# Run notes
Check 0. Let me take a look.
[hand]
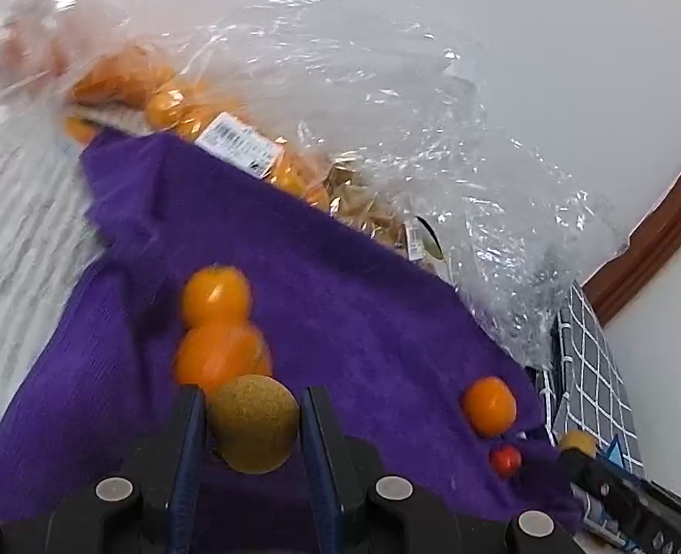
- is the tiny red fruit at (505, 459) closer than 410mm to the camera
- Yes
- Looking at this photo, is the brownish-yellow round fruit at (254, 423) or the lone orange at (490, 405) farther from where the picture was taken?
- The lone orange
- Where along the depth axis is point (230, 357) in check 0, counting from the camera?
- About 175mm
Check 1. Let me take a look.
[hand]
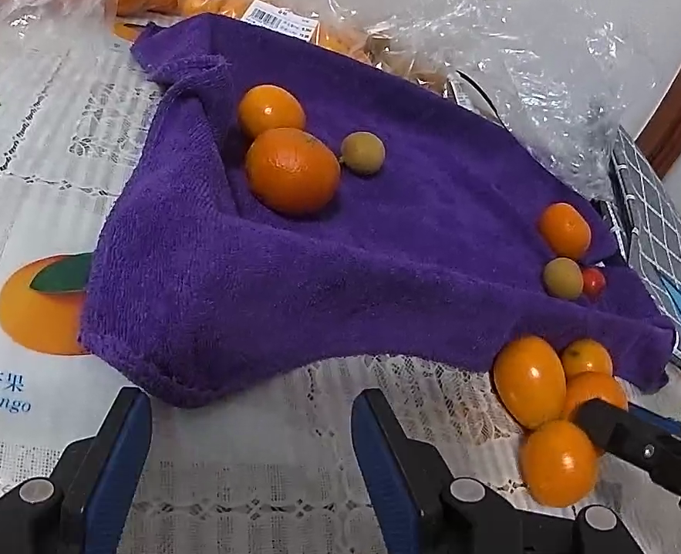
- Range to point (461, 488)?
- About 80mm
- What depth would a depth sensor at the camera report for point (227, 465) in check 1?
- About 123mm
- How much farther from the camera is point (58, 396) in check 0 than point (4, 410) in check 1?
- 23mm
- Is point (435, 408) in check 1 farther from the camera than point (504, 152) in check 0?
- No
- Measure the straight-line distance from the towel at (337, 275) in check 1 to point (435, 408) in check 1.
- About 71mm
